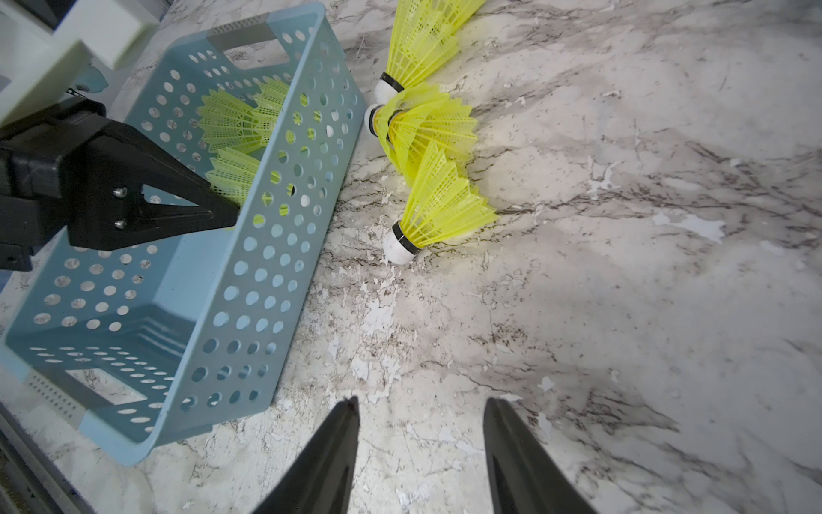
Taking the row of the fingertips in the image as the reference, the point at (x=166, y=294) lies above it.
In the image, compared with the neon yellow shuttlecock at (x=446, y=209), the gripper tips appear lower.
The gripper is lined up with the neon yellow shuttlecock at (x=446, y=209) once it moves 19 mm to the right and 33 mm up.
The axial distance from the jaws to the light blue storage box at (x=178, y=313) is 162 mm.
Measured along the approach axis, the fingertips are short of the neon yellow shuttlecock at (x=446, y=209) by 104 mm.
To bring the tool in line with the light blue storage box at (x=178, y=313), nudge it left.
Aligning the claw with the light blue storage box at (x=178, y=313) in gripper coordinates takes 230 mm to the left and 84 mm down.
